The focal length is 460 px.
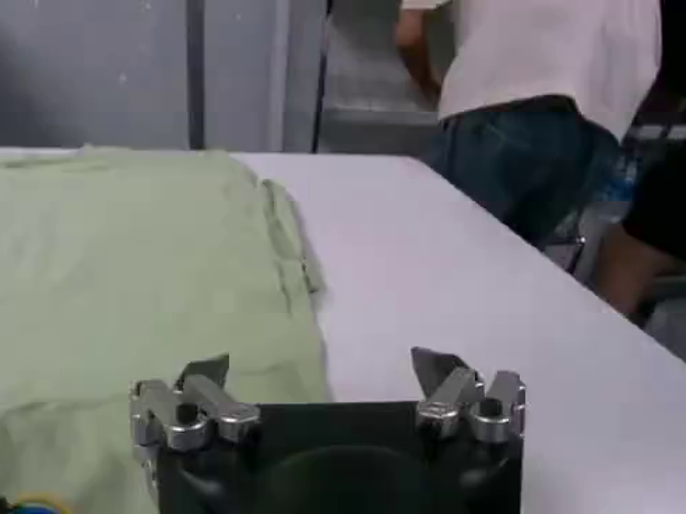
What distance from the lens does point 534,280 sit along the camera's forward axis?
1.497ft

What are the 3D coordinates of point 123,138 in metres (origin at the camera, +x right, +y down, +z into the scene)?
(-0.859, -0.461, 1.759)

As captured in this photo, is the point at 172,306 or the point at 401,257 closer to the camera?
the point at 172,306

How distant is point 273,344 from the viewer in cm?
32.2

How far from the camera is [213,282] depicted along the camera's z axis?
37.4cm

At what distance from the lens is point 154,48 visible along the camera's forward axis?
5.395ft

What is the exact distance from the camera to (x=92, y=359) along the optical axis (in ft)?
0.937

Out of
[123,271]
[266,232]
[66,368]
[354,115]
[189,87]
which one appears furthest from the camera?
[189,87]

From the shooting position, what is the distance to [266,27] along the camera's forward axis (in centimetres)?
171.7

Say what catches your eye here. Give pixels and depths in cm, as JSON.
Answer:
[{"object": "shirt", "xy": [70, 266], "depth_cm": 36.7}]

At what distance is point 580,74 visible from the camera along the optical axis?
0.692 meters

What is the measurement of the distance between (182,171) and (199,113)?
134.8 centimetres

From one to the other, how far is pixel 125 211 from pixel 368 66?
144.2 centimetres

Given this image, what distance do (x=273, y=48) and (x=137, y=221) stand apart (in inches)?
59.31

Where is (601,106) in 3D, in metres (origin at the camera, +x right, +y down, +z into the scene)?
(0.384, -0.224, 0.716)

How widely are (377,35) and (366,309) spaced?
154.0cm

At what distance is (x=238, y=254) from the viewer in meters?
0.417

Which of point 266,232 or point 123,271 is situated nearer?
point 123,271
